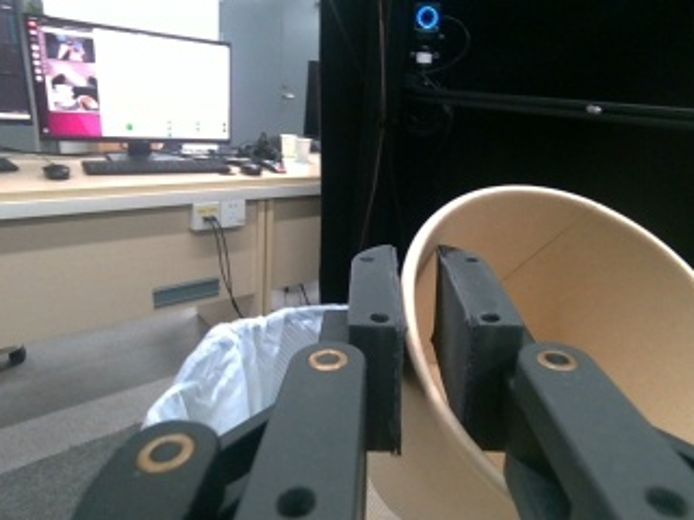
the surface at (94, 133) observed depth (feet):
5.1
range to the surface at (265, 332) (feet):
1.1
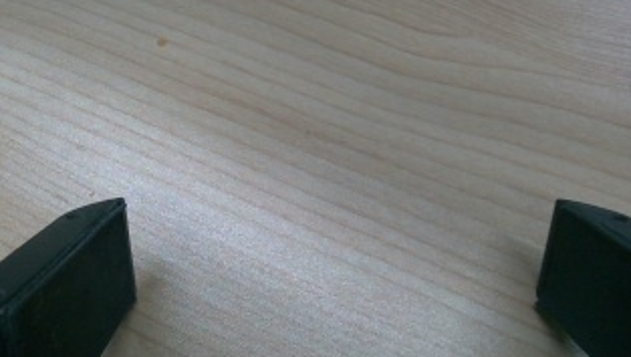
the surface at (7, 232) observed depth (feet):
0.3
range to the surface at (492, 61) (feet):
0.4
